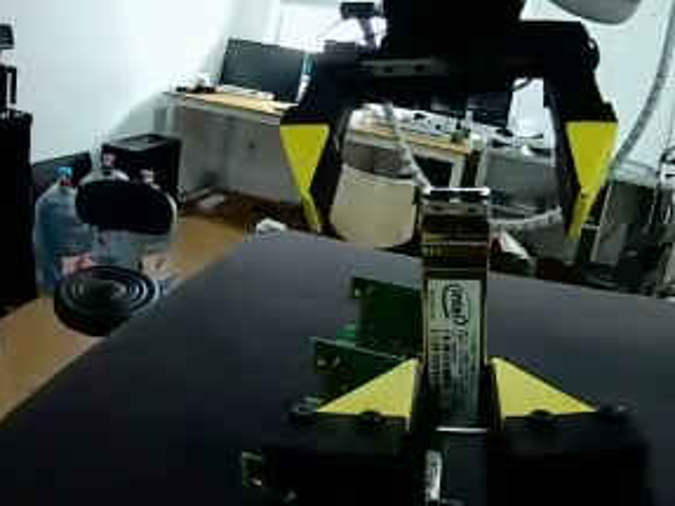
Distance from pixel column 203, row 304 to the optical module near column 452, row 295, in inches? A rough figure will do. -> approximately 18 in
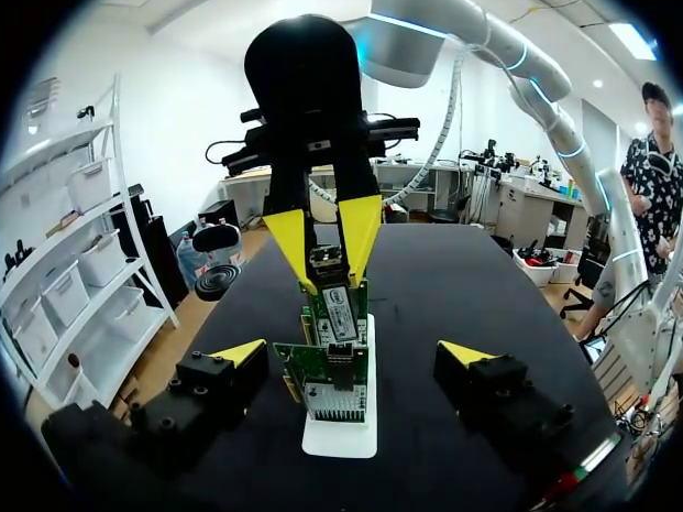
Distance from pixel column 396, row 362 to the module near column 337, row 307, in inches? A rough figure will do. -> approximately 9 in
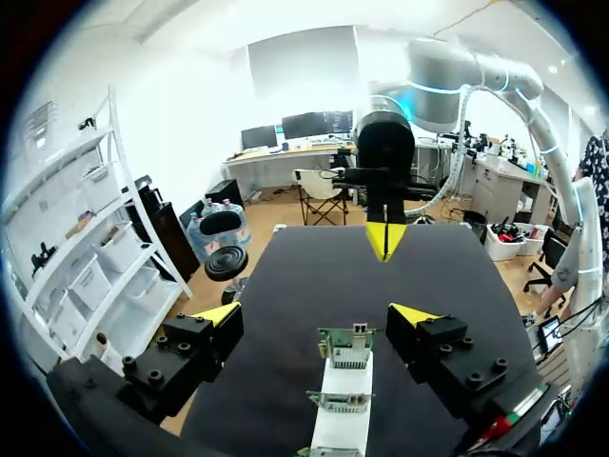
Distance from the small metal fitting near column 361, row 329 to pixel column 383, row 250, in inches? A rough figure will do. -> approximately 4 in
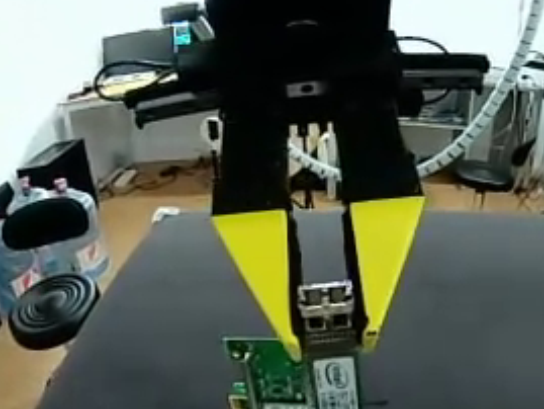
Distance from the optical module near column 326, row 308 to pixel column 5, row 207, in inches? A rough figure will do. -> approximately 96 in
